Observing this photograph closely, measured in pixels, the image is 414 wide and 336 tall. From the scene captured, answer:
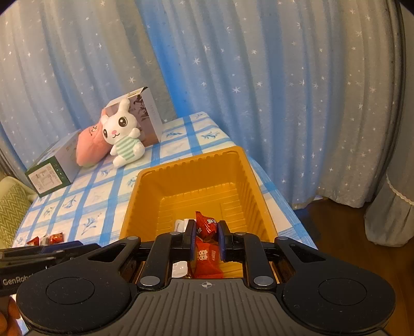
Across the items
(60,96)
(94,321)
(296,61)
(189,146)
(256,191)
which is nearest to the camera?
(94,321)

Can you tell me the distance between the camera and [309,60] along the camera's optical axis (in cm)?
61.8

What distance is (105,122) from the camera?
53.4 centimetres

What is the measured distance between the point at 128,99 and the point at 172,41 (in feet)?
1.114

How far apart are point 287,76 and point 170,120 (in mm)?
536

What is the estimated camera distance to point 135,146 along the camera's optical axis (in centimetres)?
53.6

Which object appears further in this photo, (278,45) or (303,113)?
(303,113)

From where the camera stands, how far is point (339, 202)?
1.078 m

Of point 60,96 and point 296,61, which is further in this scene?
point 60,96

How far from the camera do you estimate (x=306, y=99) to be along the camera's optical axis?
2.380 feet

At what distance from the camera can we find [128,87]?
0.680 metres

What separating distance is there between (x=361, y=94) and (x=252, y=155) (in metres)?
0.656

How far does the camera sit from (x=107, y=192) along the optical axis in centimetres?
47.8

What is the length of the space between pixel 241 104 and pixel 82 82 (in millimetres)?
739

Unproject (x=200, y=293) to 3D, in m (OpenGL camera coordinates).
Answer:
(-0.002, -0.035, -0.052)

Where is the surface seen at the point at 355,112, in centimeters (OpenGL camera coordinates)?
(74.9, 33.4, -71.9)

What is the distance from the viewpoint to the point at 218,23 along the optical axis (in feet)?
1.807

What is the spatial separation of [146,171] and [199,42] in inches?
21.79

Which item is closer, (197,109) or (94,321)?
(94,321)

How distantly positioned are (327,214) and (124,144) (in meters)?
1.218

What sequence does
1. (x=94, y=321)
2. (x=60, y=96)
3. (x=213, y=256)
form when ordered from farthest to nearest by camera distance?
(x=60, y=96), (x=213, y=256), (x=94, y=321)

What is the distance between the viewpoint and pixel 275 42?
22.77 inches

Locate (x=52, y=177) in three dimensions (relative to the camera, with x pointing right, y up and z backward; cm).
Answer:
(-56.3, 0.5, -55.2)
